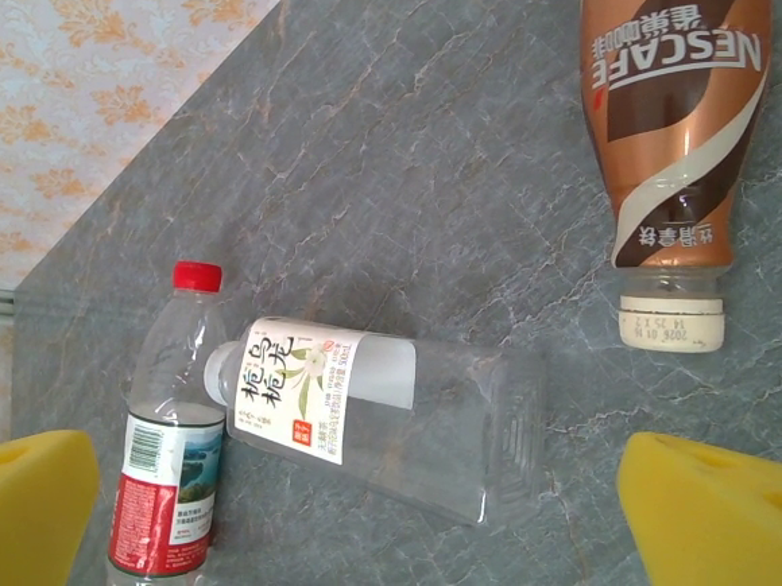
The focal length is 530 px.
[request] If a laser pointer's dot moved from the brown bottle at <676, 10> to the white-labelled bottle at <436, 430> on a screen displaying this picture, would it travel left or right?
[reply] Left
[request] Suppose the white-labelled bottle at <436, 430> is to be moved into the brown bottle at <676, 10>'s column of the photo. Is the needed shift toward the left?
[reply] No
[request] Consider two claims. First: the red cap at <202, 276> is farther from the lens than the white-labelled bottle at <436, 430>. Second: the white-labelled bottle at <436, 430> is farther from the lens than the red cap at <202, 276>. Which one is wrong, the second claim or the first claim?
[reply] The second claim
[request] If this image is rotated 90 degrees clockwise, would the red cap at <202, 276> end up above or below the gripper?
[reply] Above
